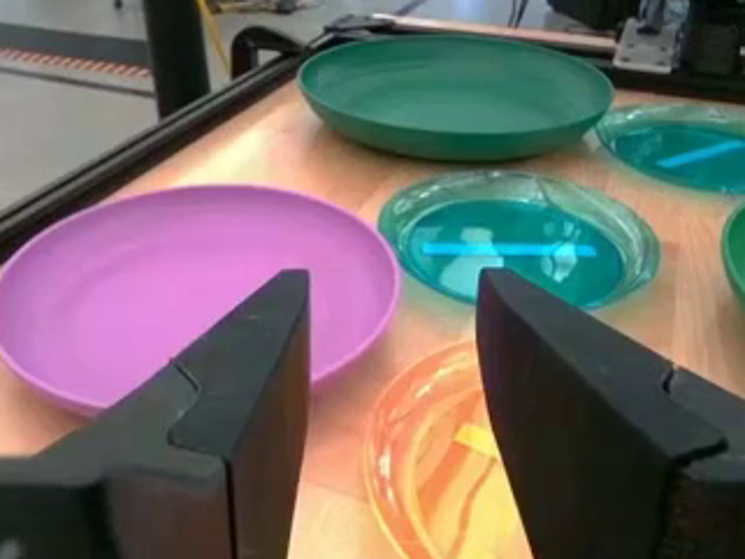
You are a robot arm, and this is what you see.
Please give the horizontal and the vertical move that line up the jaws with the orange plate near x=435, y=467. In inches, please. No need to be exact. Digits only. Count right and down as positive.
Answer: +1, +6
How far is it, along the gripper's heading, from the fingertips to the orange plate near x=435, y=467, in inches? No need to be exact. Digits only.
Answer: 5
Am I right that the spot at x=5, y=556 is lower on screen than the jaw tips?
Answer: yes
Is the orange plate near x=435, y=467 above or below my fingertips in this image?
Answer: below
